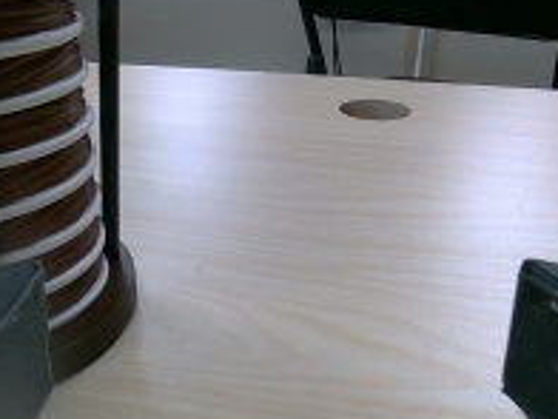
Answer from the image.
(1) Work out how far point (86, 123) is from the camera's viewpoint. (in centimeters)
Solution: 18.8 centimeters
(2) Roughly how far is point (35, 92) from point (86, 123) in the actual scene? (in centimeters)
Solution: 2.6 centimeters
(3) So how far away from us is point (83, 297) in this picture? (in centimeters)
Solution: 20.0 centimeters
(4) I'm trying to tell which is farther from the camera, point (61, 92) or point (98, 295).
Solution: Point (98, 295)
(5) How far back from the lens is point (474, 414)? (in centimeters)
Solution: 18.4 centimeters
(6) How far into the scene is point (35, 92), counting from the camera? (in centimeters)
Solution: 16.4 centimeters
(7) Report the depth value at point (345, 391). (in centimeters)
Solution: 19.1 centimeters
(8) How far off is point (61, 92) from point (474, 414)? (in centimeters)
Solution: 15.1 centimeters
